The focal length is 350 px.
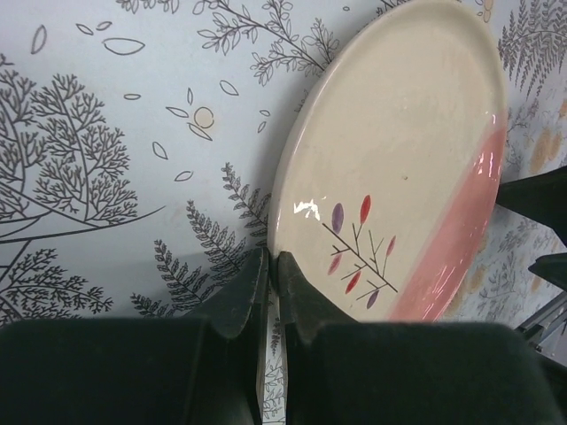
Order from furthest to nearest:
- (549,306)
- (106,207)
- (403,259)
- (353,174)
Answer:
(549,306) → (403,259) → (353,174) → (106,207)

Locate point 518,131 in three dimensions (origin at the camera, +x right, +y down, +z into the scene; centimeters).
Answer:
(20.6, -7.2, 29.1)

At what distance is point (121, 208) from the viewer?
112 millimetres

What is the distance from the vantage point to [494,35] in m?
0.23

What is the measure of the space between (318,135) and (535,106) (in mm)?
267

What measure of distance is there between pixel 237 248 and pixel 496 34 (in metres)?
0.22

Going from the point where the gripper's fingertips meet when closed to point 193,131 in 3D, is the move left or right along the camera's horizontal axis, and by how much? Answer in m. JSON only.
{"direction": "left", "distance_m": 0.027}

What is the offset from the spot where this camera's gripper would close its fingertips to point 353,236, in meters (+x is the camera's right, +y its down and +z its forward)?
(0.041, -0.007, 0.028)

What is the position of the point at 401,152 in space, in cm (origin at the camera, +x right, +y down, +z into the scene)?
(6.6, -3.3, 18.3)

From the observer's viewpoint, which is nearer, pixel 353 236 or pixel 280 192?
pixel 280 192

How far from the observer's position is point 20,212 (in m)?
0.10

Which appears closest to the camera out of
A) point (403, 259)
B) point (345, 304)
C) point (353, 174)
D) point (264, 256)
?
point (264, 256)

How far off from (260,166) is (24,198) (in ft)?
0.26

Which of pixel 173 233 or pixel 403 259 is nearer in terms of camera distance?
pixel 173 233

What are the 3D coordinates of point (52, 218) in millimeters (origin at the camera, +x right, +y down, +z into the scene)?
(-66, 1, 101)

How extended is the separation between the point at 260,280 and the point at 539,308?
59.3cm

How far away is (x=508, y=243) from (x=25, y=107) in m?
0.41

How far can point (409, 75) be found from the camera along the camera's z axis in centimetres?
17.1

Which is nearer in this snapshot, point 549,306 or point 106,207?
point 106,207

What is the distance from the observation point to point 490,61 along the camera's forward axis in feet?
0.69

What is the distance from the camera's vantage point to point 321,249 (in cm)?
16.4

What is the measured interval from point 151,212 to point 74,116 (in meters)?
0.04

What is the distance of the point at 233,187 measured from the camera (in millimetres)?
136

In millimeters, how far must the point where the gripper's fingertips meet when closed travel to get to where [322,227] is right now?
29

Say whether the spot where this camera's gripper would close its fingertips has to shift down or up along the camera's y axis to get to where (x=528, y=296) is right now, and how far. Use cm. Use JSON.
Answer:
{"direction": "down", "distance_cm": 9.1}

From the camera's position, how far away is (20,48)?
87mm

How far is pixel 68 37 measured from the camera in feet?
0.30
